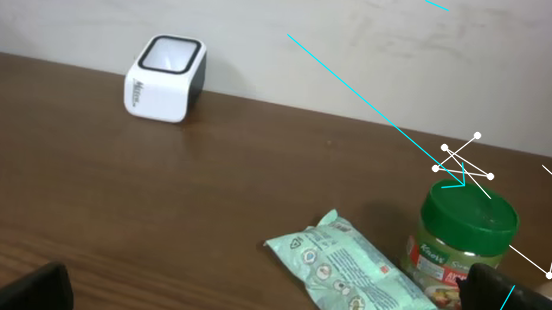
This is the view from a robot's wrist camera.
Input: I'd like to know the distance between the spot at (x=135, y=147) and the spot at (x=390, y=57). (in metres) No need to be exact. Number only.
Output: 0.38
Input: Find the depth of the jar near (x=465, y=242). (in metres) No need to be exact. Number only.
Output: 0.28
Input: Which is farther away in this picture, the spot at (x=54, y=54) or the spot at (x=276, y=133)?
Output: spot at (x=54, y=54)
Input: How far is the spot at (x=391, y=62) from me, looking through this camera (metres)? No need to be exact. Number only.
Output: 0.57
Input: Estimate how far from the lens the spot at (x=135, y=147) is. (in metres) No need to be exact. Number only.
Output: 0.46
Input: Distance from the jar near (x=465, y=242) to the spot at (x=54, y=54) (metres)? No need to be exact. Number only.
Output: 0.70
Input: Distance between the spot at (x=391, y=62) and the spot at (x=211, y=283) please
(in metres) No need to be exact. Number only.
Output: 0.42
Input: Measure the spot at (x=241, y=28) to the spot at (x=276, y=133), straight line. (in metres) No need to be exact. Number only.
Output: 0.18
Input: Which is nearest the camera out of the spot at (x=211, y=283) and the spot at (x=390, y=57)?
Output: spot at (x=211, y=283)
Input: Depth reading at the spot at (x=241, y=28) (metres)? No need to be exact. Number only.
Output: 0.59
